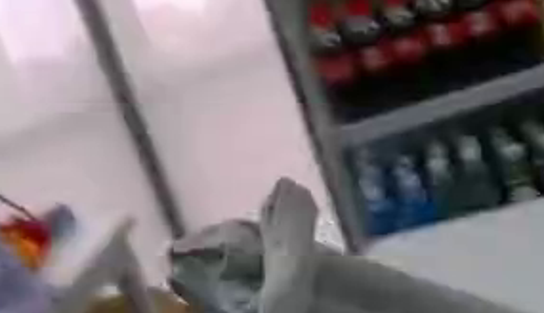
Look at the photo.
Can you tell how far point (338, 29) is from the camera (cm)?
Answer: Estimated at 133.8 cm.
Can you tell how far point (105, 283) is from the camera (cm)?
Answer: Estimated at 97.6 cm.
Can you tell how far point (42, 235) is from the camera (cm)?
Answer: Estimated at 109.0 cm.
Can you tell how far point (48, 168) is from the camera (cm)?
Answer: Estimated at 220.2 cm.
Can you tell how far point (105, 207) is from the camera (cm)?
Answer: Estimated at 221.9 cm.
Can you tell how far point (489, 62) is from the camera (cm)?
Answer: Estimated at 131.7 cm.
